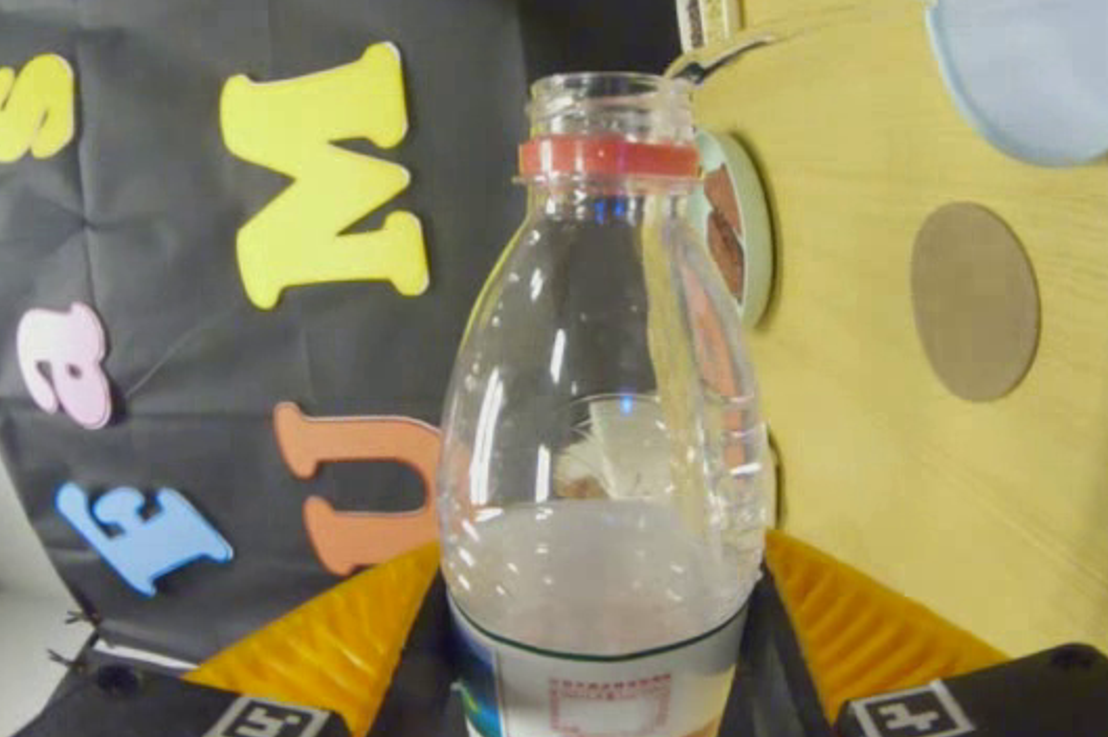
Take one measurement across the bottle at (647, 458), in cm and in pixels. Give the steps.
True span ≈ 5.5 cm
Edges: (435, 480), (767, 447)
Span in pixels = √((767 − 435)² + (480 − 447)²) = 334 px
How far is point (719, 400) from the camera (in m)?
0.104
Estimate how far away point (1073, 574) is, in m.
0.199
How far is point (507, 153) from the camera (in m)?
0.794
